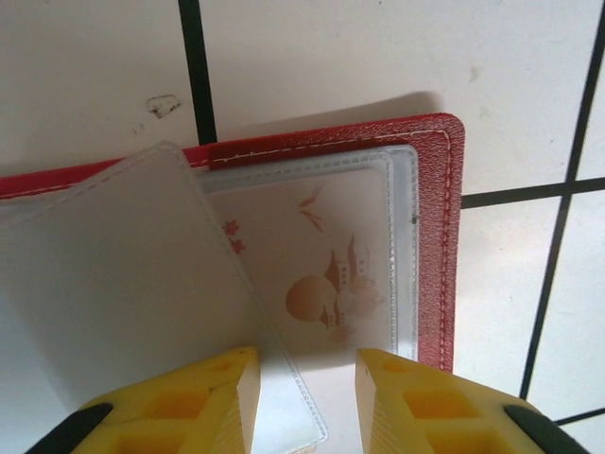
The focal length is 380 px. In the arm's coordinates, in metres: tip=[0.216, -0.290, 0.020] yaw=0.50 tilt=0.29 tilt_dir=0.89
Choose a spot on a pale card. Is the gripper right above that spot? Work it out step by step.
Pale card: at (331, 274)
Spot straight below the gripper: (304, 360)
Offset right in the picture ~ 0.006 m
Offset up in the picture ~ 0.024 m
Picture right, in the arm's axes = (cos(yaw), sin(yaw)) = (cos(0.50), sin(0.50)) = (0.878, 0.479)
Picture up, in the arm's axes = (-sin(yaw), cos(yaw)) = (-0.479, 0.878)
Move = offset right * picture right + offset up * picture up = 0.006 * (0.878, 0.479) + 0.024 * (-0.479, 0.878) = (-0.006, 0.024) m
Goal = tip + move = (0.216, -0.290) + (-0.006, 0.024) = (0.210, -0.266) m
Length of the move = sqrt((-0.006)**2 + 0.024**2) = 0.025 m
Lined up (within 0.02 m)? 0.025 >= 0.02, so no
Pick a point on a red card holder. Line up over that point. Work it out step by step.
Red card holder: at (440, 237)
Spot straight below the gripper: (304, 360)
Offset right in the picture ~ 0.036 m
Offset up in the picture ~ 0.029 m
Picture right, in the arm's axes = (cos(yaw), sin(yaw)) = (cos(0.50), sin(0.50)) = (0.878, 0.479)
Picture up, in the arm's axes = (-sin(yaw), cos(yaw)) = (-0.479, 0.878)
Move = offset right * picture right + offset up * picture up = 0.036 * (0.878, 0.479) + 0.029 * (-0.479, 0.878) = (0.018, 0.043) m
Goal = tip + move = (0.216, -0.290) + (0.018, 0.043) = (0.234, -0.247) m
Length of the move = sqrt(0.018**2 + 0.043**2) = 0.047 m
Lined up to begin with (within 0.02 m)? 0.047 >= 0.02, so no
